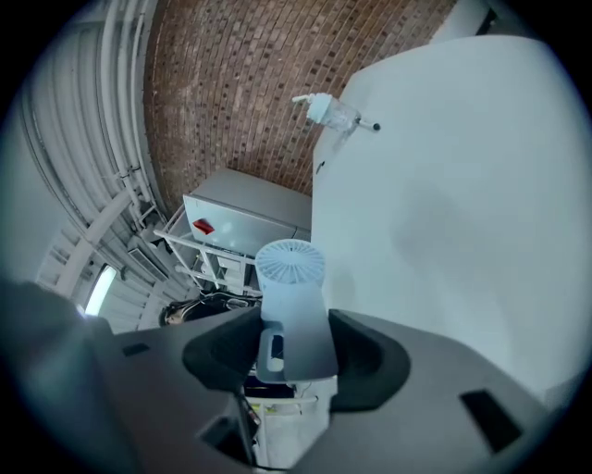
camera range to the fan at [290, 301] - 9.7 cm
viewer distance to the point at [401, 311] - 12.3 cm
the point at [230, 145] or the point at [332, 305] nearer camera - the point at [332, 305]
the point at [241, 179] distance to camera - 114.7 cm
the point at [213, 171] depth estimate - 126.8 cm
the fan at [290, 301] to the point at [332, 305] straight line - 18.5 cm
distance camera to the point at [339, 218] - 32.2 cm
